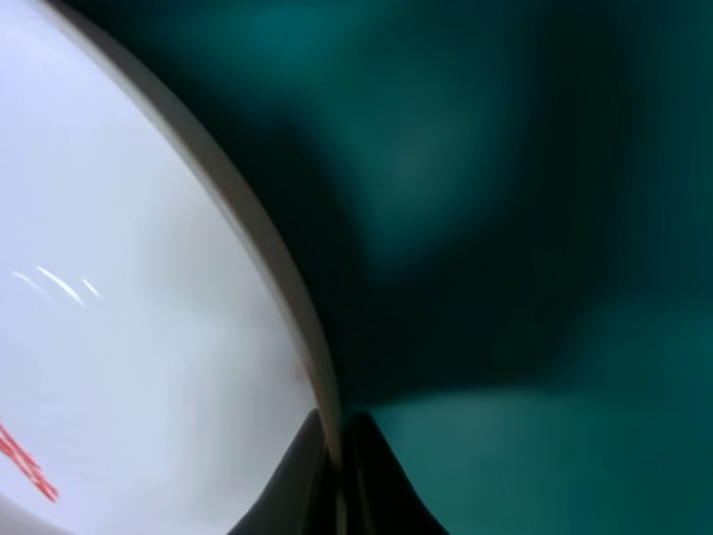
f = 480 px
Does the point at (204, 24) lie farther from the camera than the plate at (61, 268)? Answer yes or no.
no

